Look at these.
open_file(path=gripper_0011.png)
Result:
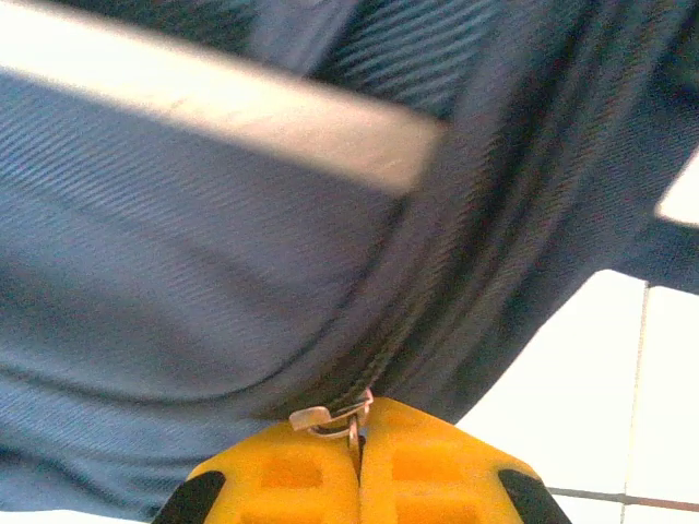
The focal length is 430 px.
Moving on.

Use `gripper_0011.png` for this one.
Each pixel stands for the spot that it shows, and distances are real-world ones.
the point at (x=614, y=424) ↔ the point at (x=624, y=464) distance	17 millimetres
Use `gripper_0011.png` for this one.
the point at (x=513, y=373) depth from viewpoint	164 millimetres
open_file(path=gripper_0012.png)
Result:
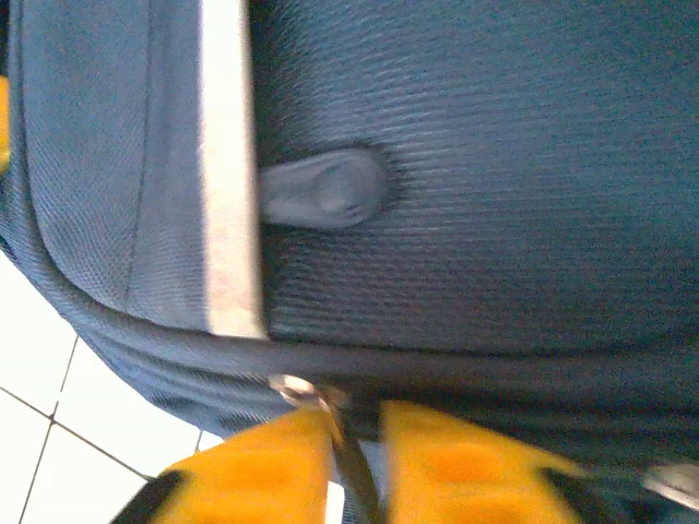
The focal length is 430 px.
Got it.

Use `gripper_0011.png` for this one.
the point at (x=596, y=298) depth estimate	157 millimetres
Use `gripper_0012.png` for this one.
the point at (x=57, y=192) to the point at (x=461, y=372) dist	103 millimetres
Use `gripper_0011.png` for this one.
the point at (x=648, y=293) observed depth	153 millimetres
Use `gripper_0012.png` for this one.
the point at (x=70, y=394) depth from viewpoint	250 millimetres
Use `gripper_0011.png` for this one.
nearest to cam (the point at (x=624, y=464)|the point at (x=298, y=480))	the point at (x=298, y=480)
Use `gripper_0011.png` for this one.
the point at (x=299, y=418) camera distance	78 millimetres
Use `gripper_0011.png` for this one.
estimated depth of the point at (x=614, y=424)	161 millimetres
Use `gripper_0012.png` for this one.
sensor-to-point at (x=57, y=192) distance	105 millimetres
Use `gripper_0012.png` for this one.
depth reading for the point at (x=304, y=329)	86 millimetres
